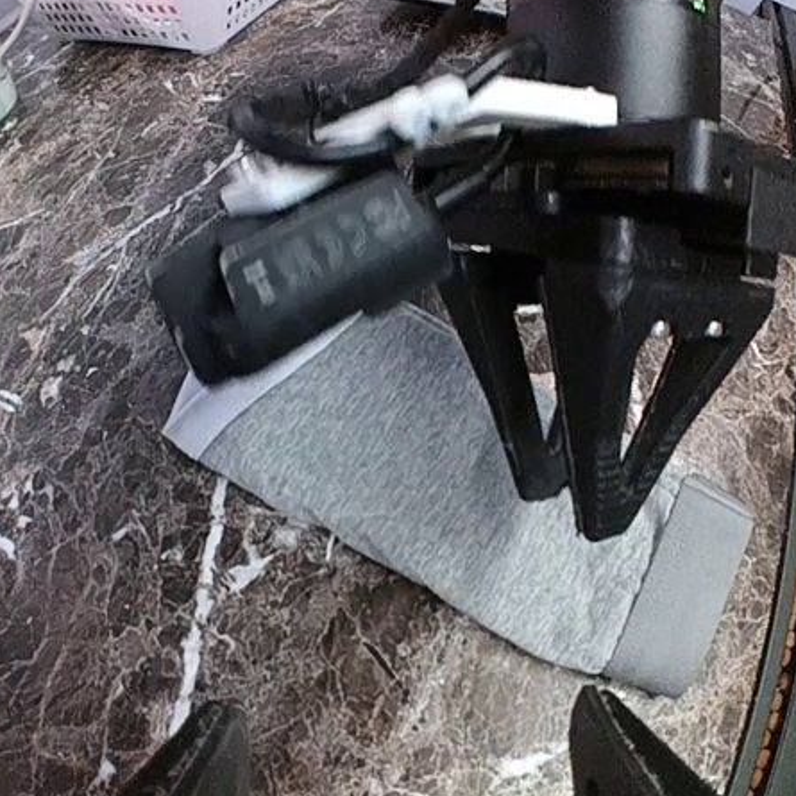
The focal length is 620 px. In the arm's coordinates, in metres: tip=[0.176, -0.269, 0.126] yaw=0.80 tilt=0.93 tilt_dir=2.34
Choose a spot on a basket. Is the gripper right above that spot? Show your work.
Basket: at (194, 11)
Spot straight below the gripper: (399, 722)
Gap right in the picture ≈ -0.134 m
Gap up in the picture ≈ 0.401 m
Picture right, in the arm's axes = (cos(yaw), sin(yaw)) = (cos(0.80), sin(0.80)) = (0.697, 0.717)
Picture up, in the arm's axes = (-sin(yaw), cos(yaw)) = (-0.717, 0.697)
Move = gap right · picture right + gap up · picture up = -0.134 · (0.697, 0.717) + 0.401 · (-0.717, 0.697) = (-0.381, 0.183) m
Target = tip + move = (0.176, -0.269) + (-0.381, 0.183) = (-0.205, -0.086) m
Length of the move = √((-0.381)² + 0.183²) = 0.423 m
Lined up (within 0.02 m)? 0.423 ≥ 0.02, so no
